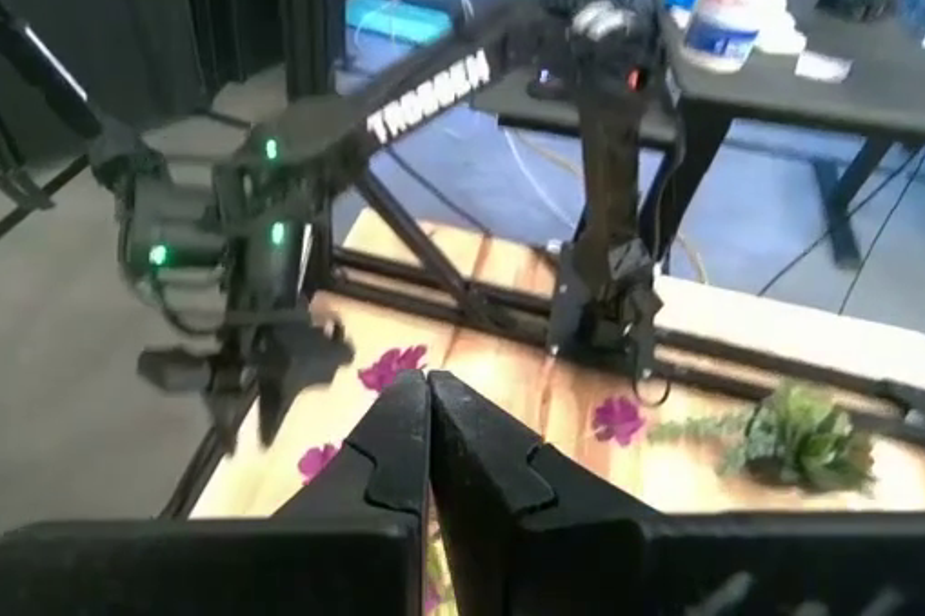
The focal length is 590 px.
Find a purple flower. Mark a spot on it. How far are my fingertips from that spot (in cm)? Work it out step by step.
Where the fingertips would meet: pixel (436, 390), depth ~ 10.9 cm
Purple flower: pixel (618, 422), depth ~ 64.6 cm
Ahead = object depth - fingertip depth = 64.6 - 10.9 = 53.7 cm
Right of the fingertips ~ 25.3 cm
Down from the fingertips ~ 12.7 cm
Total distance = sqrt(ahead**2 + right**2 + down**2) = sqrt(53.7**2 + 25.3**2 + 12.7**2) = 60.7 cm
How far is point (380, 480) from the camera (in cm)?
6.5
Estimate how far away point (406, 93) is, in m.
0.407
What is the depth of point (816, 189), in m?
2.378
